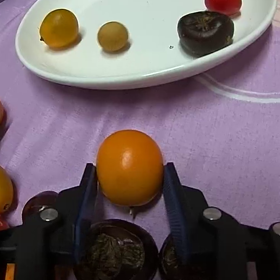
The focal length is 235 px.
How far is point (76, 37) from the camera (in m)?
0.222
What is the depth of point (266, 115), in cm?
13.3
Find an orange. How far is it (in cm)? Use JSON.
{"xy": [130, 167], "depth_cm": 10.7}
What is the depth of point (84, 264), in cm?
9.0
